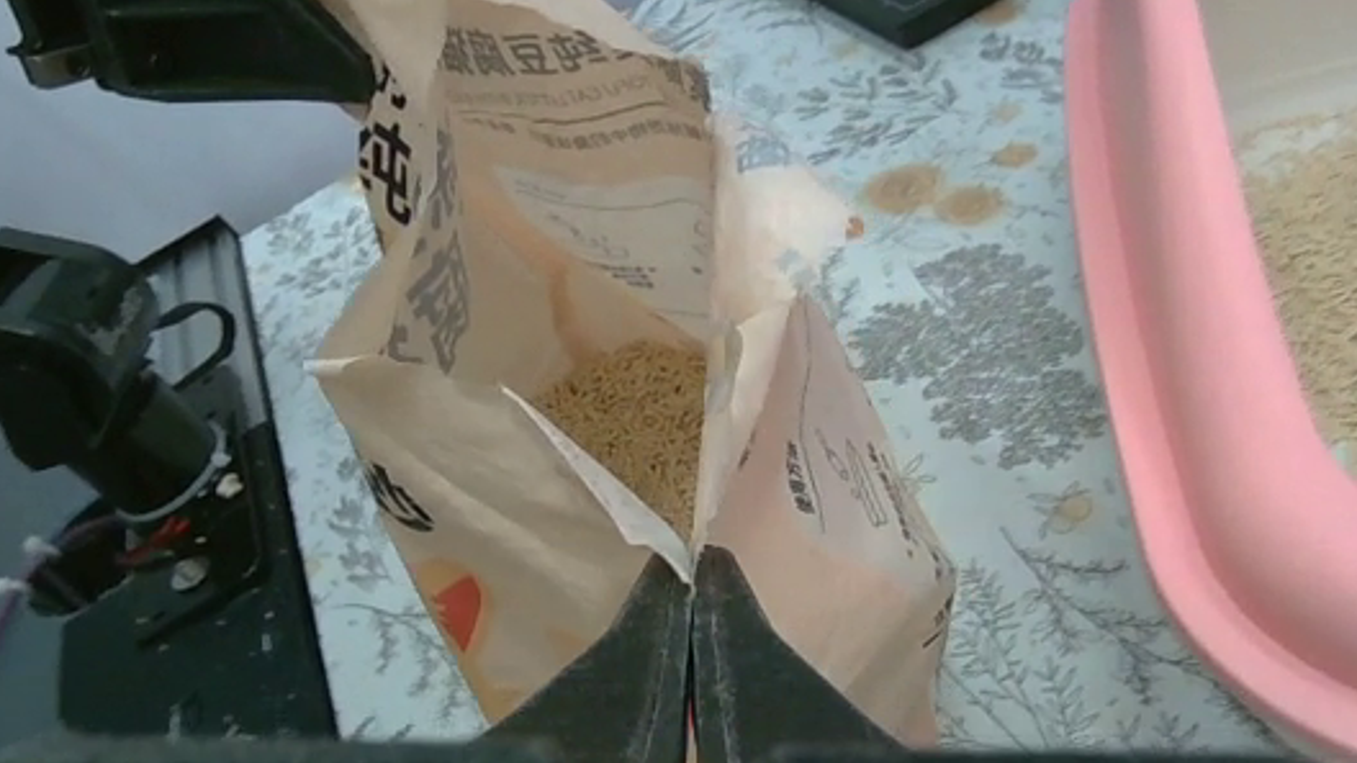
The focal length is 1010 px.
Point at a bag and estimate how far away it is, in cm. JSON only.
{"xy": [569, 211], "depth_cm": 21.2}
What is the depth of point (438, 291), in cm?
19.1
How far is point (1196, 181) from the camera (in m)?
0.24
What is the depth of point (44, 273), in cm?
44.2
